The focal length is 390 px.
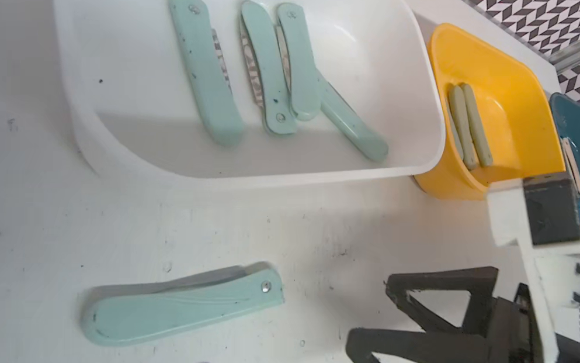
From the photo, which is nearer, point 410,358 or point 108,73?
point 410,358

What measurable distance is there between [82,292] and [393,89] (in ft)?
0.869

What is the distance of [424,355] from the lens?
197 mm

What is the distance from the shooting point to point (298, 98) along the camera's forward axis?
0.316 metres

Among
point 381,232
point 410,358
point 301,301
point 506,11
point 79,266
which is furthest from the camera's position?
point 506,11

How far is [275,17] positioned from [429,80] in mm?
140

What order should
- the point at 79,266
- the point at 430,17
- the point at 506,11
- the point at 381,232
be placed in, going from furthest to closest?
the point at 506,11 → the point at 430,17 → the point at 381,232 → the point at 79,266

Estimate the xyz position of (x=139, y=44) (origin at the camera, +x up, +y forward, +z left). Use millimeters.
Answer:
(82, 274, 90)

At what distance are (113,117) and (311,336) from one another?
7.04 inches

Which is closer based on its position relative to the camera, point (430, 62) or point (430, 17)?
point (430, 62)

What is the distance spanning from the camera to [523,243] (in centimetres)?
18.2

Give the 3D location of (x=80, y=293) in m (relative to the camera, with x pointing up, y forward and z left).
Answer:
(-0.049, 0.228, 0.097)

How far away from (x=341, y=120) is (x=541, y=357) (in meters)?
0.218

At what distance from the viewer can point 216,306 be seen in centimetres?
25.5

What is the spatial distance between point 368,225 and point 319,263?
0.060m

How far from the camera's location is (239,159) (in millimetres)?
290

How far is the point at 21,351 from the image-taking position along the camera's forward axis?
21.3 centimetres

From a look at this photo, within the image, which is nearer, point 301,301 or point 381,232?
point 301,301

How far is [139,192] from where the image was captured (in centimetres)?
25.3

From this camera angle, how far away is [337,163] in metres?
0.332

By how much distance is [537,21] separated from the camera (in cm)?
62.3

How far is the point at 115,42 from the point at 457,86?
351mm

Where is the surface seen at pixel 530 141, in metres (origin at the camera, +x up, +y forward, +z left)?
(0.050, 0.474, -0.327)
